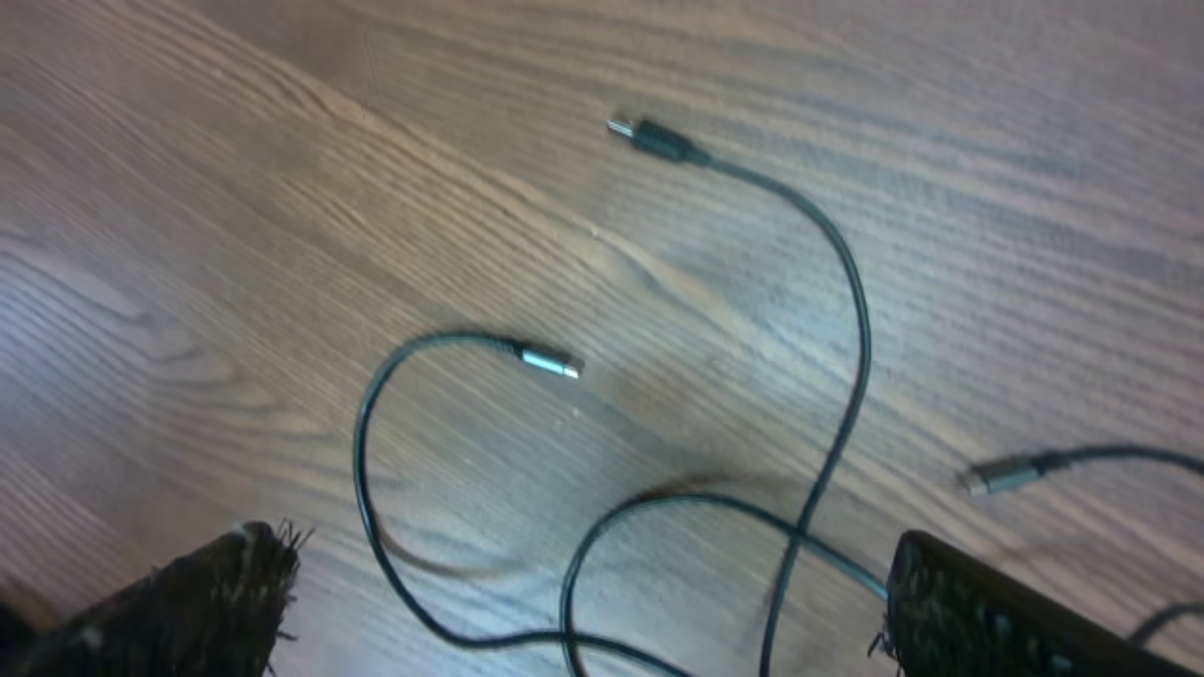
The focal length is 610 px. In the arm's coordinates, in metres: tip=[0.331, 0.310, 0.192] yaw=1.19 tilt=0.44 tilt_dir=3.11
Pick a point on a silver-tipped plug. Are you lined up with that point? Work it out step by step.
Silver-tipped plug: at (552, 362)
Spot straight below the gripper: (665, 401)
Error right in the image ≈ -0.055 m
Error up in the image ≈ 0.018 m
Image right, in the arm's axes = (cos(yaw), sin(yaw)) = (cos(1.19), sin(1.19)) = (0.372, 0.928)
Image up, in the arm's axes = (-sin(yaw), cos(yaw)) = (-0.928, 0.372)
Move = error right × image right + error up × image up = -0.055 × (0.372, 0.928) + 0.018 × (-0.928, 0.372) = (-0.037, -0.044) m
New position = tip + move = (0.331, 0.310) + (-0.037, -0.044) = (0.294, 0.266) m
Distance to move = √((-0.037)² + (-0.044)²) = 0.057 m
Lined up (within 0.02 m)? 0.057 ≥ 0.02, so no
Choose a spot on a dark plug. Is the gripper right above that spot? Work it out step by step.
Dark plug: at (648, 138)
Spot straight below the gripper: (665, 401)
Error right in the image ≈ -0.008 m
Error up in the image ≈ 0.125 m
Image right, in the arm's axes = (cos(yaw), sin(yaw)) = (cos(1.19), sin(1.19)) = (0.372, 0.928)
Image up, in the arm's axes = (-sin(yaw), cos(yaw)) = (-0.928, 0.372)
Move = error right × image right + error up × image up = -0.008 × (0.372, 0.928) + 0.125 × (-0.928, 0.372) = (-0.119, 0.039) m
New position = tip + move = (0.331, 0.310) + (-0.119, 0.039) = (0.212, 0.349) m
Distance to move = √((-0.119)² + 0.039²) = 0.125 m
Lined up (within 0.02 m)? 0.125 ≥ 0.02, so no
